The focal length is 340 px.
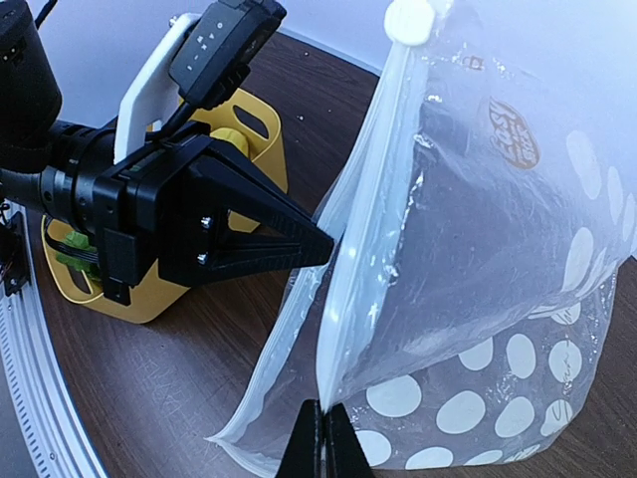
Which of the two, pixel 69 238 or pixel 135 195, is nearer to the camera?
pixel 135 195

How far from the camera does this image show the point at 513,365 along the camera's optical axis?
305 mm

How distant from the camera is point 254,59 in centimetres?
64.2

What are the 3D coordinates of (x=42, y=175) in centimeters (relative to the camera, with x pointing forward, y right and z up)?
(13.3, -14.8, 3.2)

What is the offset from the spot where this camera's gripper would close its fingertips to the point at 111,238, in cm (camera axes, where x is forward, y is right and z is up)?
(2.6, -8.7, 5.4)

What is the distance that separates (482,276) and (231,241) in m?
0.218

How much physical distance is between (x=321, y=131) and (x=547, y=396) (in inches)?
18.51

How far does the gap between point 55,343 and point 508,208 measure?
0.596 meters

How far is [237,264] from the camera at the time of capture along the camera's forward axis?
16.2 cm

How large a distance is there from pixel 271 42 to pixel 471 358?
722mm

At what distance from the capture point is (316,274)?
0.591 ft

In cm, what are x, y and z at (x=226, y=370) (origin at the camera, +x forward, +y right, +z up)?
(33.9, -10.6, -14.6)

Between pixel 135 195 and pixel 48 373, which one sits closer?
pixel 135 195

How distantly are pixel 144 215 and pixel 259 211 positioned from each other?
0.051 metres

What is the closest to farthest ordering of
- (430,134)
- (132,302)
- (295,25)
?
(430,134)
(132,302)
(295,25)

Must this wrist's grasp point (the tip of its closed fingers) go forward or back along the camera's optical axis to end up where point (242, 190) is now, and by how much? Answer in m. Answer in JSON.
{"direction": "forward", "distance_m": 0.051}

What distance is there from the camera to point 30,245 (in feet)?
1.531

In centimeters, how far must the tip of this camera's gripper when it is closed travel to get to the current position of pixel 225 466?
28.8

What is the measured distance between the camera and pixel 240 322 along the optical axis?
36.6cm

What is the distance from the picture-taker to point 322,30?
0.620 m

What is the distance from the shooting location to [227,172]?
145 mm

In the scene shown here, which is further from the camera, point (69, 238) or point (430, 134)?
point (69, 238)

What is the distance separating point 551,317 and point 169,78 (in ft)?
1.381

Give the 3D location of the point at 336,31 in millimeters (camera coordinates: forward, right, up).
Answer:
(593, 27, 413)

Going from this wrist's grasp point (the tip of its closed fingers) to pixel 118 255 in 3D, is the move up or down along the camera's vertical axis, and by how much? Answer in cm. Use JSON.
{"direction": "up", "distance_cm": 4.7}

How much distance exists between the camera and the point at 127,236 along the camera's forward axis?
0.386 ft

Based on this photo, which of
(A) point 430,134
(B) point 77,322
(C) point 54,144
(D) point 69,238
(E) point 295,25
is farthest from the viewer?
(E) point 295,25
